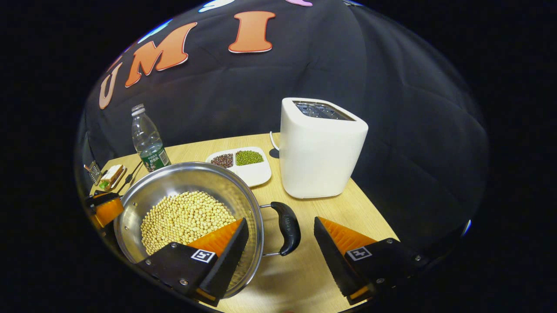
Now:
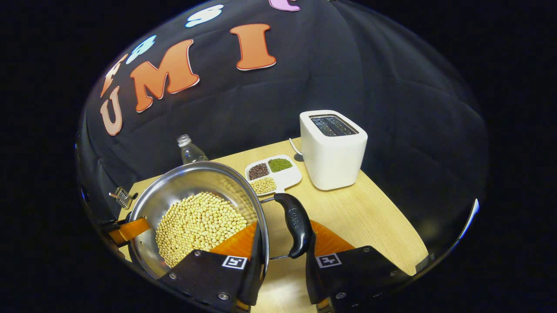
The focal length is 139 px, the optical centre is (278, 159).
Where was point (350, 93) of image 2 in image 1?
[349, 93]
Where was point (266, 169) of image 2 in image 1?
[230, 161]
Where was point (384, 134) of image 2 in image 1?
[380, 142]
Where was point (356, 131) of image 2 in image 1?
[352, 119]
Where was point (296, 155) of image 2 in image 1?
[272, 150]
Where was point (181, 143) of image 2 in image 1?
[133, 112]
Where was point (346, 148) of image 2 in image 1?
[336, 137]
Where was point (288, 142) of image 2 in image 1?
[268, 136]
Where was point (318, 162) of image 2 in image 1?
[292, 155]
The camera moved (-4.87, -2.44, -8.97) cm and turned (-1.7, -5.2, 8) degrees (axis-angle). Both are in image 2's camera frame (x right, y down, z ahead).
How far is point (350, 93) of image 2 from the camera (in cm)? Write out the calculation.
Match in image 1: (349, 93)
Lens distortion: too large to triangulate
Depth: about 55.1 cm
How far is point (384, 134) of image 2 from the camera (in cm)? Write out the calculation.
Match in image 1: (380, 142)
Lens distortion: too large to triangulate
Depth: about 52.9 cm
